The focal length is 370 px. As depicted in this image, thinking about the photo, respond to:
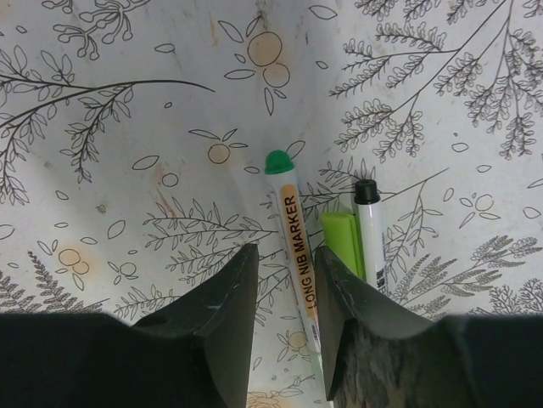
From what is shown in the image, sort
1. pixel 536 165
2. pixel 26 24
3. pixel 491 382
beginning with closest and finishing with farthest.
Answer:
pixel 491 382 → pixel 26 24 → pixel 536 165

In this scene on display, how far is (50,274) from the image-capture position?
16.0 cm

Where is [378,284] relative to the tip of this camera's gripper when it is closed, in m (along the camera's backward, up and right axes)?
(-0.013, -0.016, 0.042)

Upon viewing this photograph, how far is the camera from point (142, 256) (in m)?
0.158

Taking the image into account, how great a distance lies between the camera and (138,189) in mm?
149

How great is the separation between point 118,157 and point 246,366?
9.1 cm

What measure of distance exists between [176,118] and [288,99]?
1.68 inches

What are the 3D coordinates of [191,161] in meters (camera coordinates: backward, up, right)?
(-0.146, 0.017, -0.031)

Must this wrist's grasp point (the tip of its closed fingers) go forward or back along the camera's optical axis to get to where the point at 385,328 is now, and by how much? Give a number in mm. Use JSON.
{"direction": "back", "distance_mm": 81}

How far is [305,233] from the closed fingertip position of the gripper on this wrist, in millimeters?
11

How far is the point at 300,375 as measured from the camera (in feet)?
0.603

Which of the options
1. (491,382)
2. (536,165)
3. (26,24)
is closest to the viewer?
(491,382)

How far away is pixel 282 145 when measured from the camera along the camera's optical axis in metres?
0.145

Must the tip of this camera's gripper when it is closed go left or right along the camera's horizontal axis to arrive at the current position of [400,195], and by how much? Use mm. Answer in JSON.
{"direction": "right", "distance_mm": 48}

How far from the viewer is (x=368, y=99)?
0.140 metres

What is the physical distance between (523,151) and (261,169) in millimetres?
110

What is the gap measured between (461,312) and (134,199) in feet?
0.526

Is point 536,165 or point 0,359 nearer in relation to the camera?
point 0,359

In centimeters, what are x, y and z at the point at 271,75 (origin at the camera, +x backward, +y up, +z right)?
(-13.6, 4.7, 0.0)

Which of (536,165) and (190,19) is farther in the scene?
(536,165)

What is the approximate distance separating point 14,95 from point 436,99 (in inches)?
6.18

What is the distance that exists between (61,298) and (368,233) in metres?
0.136

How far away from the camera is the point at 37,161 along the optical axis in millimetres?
143

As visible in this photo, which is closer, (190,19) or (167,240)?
(190,19)

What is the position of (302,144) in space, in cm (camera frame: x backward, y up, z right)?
(-14.5, 2.4, 1.2)

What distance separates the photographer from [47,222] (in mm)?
152

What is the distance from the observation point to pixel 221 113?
140mm
